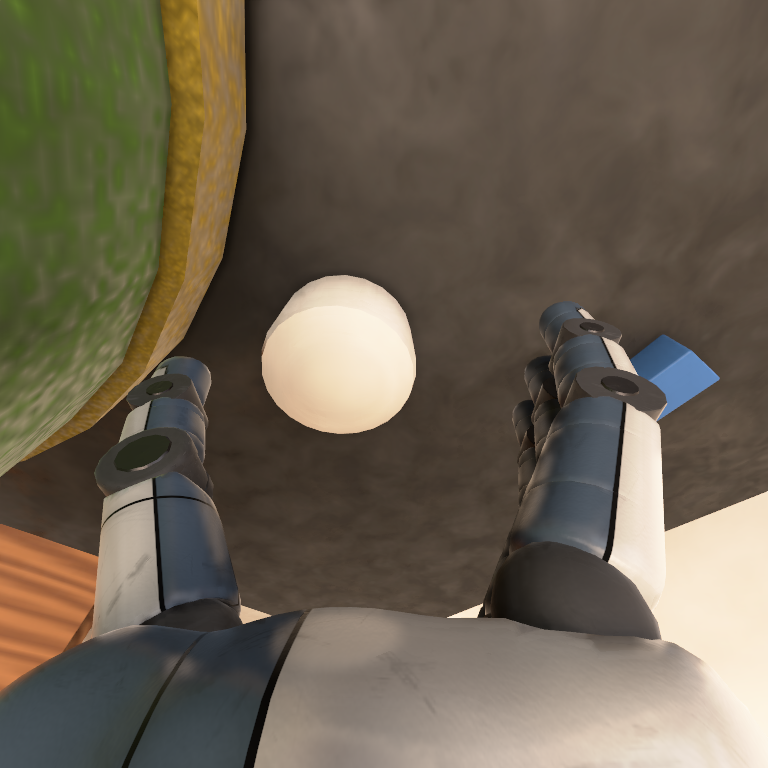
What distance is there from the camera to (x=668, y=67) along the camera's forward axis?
171mm

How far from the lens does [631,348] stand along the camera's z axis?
26.6 centimetres

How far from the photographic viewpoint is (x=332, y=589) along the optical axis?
498 millimetres

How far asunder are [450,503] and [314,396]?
250mm

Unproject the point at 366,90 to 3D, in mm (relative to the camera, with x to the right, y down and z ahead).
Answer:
(-10, -160, 175)

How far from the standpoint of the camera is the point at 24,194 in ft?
0.288

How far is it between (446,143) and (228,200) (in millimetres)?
132

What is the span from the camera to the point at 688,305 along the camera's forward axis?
245 mm

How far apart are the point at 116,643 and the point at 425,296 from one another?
0.761 ft

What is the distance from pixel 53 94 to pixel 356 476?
32.6cm

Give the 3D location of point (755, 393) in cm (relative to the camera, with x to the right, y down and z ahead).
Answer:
(34.0, 0.9, 29.3)

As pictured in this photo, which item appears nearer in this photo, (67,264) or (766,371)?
(67,264)

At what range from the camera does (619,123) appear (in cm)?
18.4

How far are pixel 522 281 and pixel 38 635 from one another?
4.267 feet

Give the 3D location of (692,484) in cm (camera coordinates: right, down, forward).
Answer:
(35.2, 11.5, 36.5)

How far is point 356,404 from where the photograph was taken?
0.697 ft

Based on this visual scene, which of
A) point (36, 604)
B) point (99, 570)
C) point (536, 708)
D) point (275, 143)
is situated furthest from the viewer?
point (36, 604)

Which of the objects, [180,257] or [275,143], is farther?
[275,143]

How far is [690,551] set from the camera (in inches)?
33.77

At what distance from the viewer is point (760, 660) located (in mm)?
684

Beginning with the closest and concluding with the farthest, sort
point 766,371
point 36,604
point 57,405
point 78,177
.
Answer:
point 78,177 < point 57,405 < point 766,371 < point 36,604

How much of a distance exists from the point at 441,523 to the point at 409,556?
0.283ft

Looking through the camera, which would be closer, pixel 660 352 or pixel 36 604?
pixel 660 352
